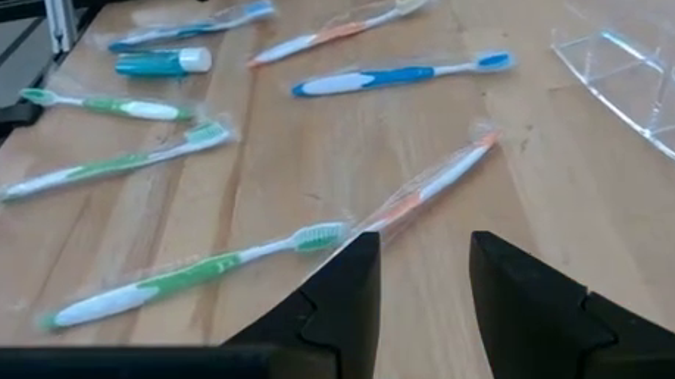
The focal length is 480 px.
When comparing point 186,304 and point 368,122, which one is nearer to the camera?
point 186,304

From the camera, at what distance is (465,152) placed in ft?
1.048

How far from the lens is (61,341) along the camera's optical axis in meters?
0.289

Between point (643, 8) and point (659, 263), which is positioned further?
point (643, 8)

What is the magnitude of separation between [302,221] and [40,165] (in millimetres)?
247

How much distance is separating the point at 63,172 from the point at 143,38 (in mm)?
207

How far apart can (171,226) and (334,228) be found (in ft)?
0.389

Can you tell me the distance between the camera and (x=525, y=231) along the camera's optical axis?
27.0 centimetres

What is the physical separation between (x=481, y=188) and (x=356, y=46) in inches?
8.25

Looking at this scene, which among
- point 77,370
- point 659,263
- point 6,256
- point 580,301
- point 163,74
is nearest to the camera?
point 77,370

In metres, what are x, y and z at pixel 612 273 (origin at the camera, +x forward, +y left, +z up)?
(0.241, -0.145, -0.045)

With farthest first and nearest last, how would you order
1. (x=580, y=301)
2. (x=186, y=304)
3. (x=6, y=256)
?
(x=6, y=256)
(x=186, y=304)
(x=580, y=301)

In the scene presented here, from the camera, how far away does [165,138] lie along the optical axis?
0.400m

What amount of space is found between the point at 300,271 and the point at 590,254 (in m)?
0.164

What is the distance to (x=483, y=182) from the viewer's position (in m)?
0.300

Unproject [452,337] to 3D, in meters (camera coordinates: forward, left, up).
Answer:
(0.239, -0.058, -0.075)

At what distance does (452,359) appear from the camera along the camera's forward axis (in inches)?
9.13

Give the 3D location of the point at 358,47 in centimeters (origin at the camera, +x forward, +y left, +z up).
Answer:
(43.8, -2.0, 13.2)

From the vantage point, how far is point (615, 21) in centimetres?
38.6

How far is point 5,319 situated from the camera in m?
0.308

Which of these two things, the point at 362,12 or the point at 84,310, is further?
the point at 362,12

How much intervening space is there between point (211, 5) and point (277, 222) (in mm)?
361

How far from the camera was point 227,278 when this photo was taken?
294 mm
